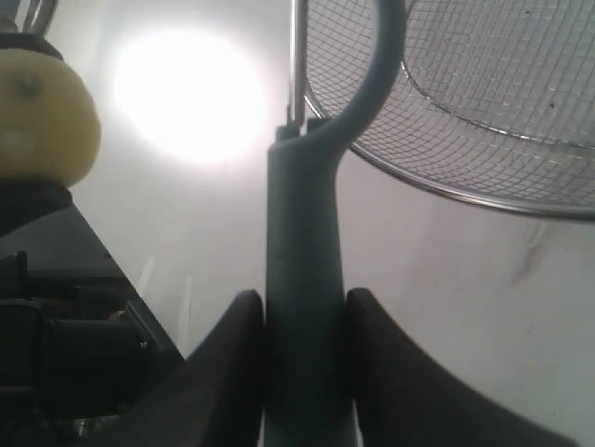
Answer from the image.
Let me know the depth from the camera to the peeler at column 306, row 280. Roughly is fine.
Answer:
10 cm
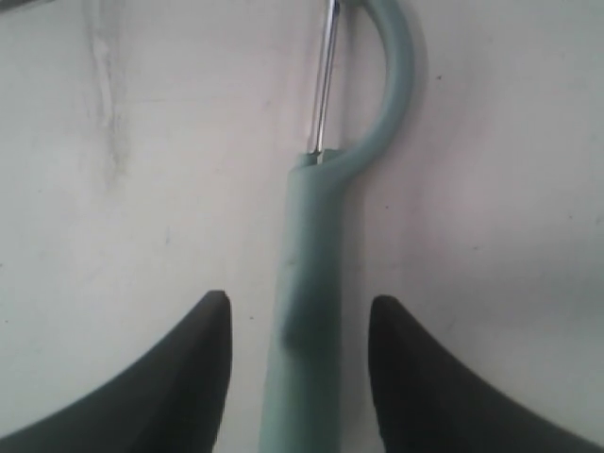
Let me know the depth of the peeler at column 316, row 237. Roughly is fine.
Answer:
13 cm
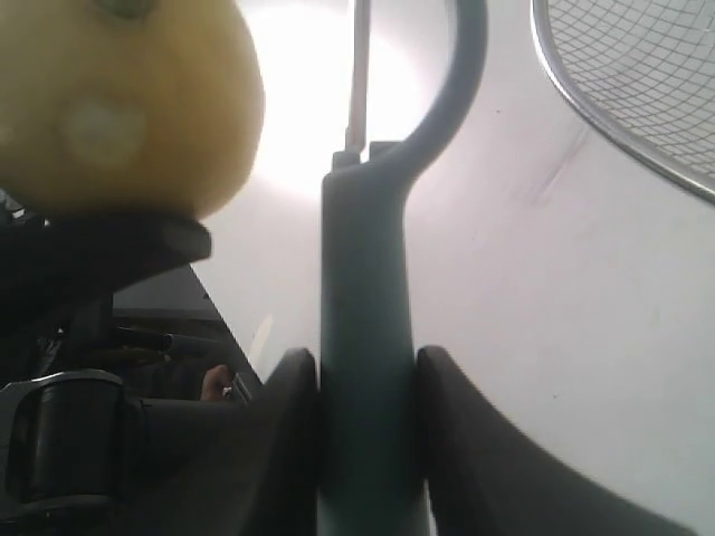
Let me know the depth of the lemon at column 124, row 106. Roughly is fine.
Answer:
9 cm
